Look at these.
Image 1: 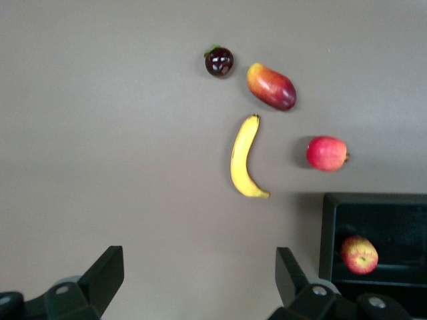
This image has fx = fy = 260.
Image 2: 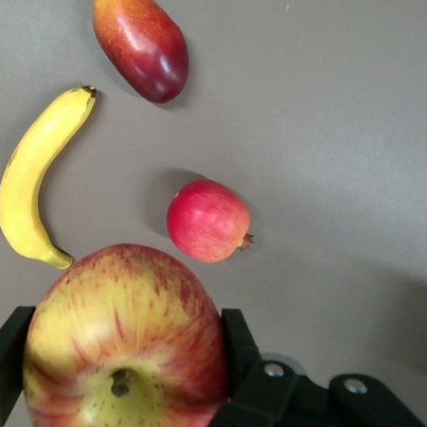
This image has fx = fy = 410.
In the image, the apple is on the left.
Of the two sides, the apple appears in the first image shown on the right.
